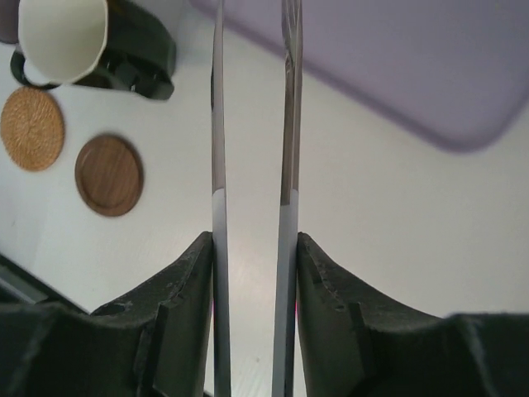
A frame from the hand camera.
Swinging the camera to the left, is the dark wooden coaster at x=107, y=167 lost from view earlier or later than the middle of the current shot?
later

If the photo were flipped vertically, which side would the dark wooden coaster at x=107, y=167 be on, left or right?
left

